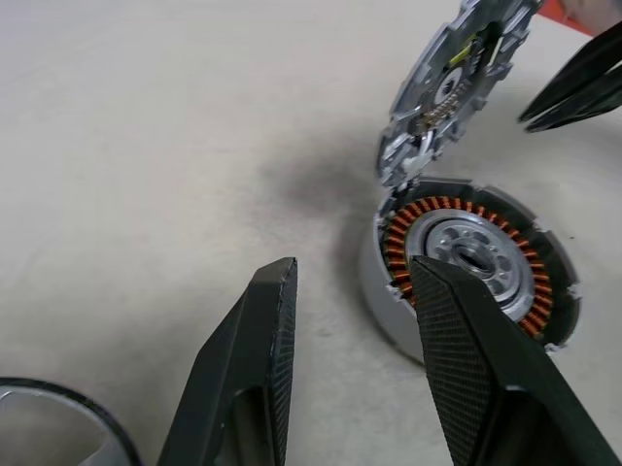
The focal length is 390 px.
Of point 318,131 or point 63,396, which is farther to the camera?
point 318,131

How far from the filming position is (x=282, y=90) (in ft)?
0.825

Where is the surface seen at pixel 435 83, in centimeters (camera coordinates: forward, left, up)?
(13.4, -4.4, 5.4)

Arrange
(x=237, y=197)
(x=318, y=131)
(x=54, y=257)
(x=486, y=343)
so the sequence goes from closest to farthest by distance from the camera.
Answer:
1. (x=486, y=343)
2. (x=54, y=257)
3. (x=237, y=197)
4. (x=318, y=131)

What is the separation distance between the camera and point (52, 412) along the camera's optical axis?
12.0cm

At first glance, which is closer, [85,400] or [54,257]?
[85,400]

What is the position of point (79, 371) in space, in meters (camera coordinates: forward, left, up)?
(0.128, 0.078, -0.046)

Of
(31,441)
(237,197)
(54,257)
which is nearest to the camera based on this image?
(31,441)

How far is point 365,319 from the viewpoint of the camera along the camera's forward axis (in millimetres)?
165

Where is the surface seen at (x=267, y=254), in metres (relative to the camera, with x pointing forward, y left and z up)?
(0.175, 0.020, -0.009)

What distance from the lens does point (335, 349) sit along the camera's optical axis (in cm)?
15.4

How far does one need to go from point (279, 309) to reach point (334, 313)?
0.308 ft

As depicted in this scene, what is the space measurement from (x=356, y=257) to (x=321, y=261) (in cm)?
1.8

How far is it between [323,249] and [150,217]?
3.16 inches

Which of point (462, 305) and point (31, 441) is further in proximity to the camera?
point (31, 441)

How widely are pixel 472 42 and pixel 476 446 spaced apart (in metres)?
0.128

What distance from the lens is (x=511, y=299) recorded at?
6.32 inches

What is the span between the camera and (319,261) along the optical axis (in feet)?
0.585

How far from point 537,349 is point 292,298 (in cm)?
5.8

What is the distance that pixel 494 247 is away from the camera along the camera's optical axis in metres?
0.175

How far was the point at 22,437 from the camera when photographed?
114mm

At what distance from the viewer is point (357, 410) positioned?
141 millimetres

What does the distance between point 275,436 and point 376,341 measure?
10.0cm
